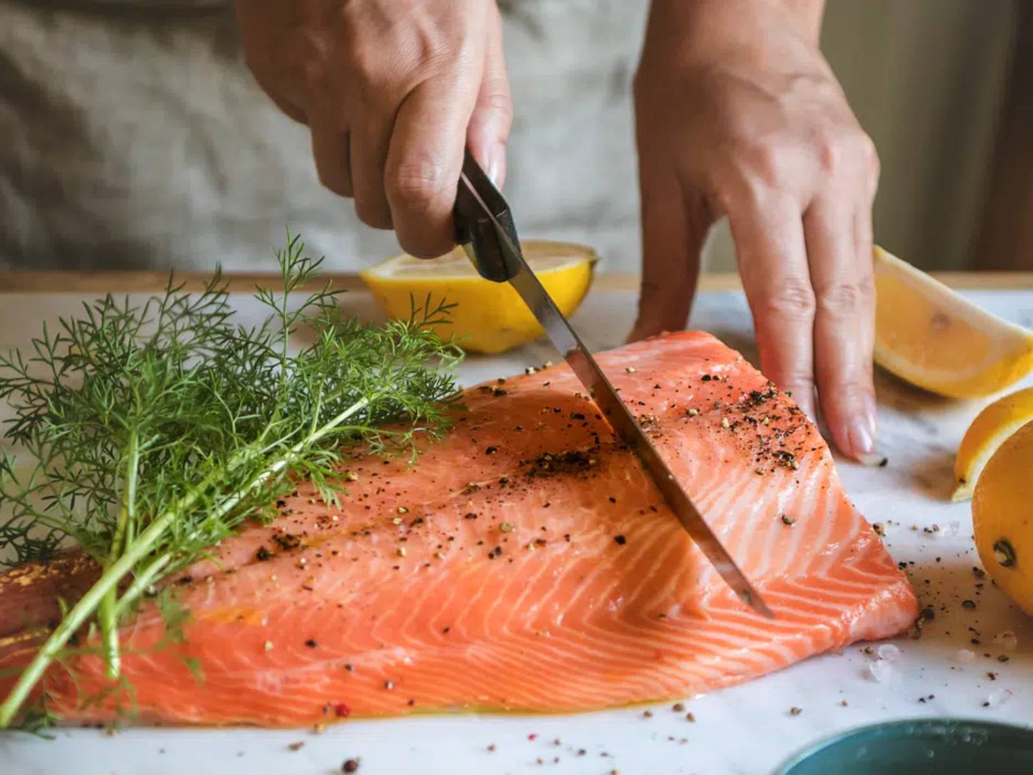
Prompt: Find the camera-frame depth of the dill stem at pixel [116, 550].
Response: 0.399 meters

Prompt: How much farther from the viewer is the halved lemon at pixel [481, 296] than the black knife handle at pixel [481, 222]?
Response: 0.078 meters

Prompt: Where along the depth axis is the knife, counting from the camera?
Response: 0.484 meters

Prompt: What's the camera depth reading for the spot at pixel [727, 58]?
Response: 0.583 meters

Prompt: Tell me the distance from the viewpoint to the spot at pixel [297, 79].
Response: 0.534 meters

